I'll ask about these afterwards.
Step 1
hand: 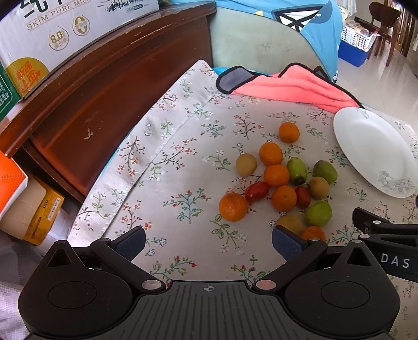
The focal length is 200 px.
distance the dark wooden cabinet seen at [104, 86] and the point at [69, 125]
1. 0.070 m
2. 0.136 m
1
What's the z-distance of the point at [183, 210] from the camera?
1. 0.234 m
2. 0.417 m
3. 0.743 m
1
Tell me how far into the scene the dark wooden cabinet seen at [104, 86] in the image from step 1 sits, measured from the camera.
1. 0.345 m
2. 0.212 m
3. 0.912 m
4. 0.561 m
2
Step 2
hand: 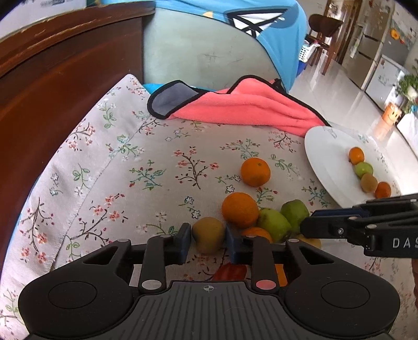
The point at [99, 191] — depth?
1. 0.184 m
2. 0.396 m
1
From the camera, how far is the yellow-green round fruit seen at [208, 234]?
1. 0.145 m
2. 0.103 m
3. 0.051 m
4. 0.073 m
1
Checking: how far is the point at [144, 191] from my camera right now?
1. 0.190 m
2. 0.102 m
1
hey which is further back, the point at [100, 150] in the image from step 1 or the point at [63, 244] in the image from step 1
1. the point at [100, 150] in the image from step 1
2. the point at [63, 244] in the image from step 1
1
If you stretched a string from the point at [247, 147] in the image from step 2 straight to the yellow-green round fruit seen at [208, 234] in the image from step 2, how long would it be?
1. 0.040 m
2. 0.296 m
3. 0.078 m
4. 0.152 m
4
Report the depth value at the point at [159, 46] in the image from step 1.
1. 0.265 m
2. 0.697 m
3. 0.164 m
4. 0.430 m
1
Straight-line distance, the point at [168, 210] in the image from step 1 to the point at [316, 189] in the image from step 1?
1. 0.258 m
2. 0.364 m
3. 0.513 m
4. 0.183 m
4
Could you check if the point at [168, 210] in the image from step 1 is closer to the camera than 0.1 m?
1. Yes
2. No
2
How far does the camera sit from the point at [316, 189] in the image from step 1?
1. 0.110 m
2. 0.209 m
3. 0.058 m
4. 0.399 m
2
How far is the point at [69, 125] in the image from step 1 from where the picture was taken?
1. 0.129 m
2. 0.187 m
2
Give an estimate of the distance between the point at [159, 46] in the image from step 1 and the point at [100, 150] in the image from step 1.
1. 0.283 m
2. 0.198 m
2
